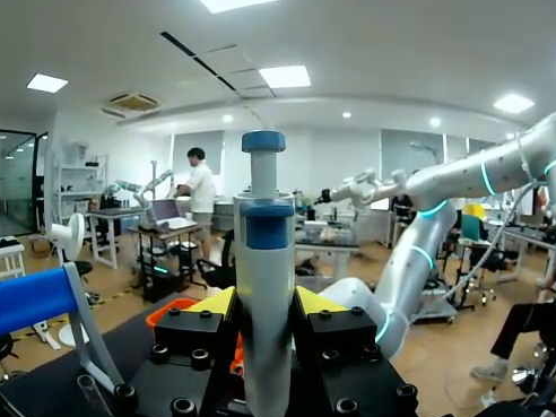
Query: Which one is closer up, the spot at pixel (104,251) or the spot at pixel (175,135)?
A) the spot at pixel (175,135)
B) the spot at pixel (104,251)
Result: B
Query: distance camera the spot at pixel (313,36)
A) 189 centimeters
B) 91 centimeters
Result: A
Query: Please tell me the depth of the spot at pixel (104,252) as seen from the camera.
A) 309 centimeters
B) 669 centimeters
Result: A
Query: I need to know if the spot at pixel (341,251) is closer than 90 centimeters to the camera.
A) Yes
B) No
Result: B
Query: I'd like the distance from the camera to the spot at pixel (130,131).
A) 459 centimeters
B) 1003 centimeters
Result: A
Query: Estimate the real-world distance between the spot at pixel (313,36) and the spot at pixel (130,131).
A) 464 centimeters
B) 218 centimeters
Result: A
